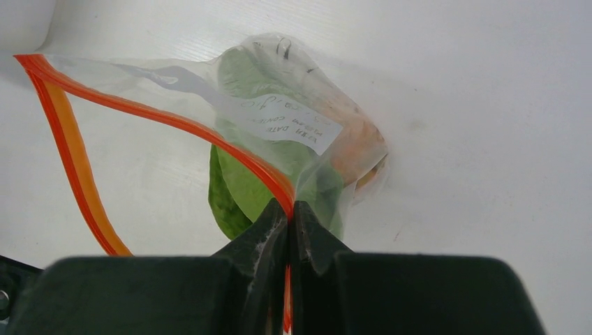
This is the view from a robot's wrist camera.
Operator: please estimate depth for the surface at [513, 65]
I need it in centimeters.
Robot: 35.1cm, roughly.
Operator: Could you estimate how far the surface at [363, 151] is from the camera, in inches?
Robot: That's 13.8in.
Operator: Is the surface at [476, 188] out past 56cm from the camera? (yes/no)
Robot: No
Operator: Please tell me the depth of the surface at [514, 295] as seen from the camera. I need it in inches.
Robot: I'd say 1.2in.
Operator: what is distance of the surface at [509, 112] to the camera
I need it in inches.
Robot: The camera is 14.1in from the surface at [509, 112].
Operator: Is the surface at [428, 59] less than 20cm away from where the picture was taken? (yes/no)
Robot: No
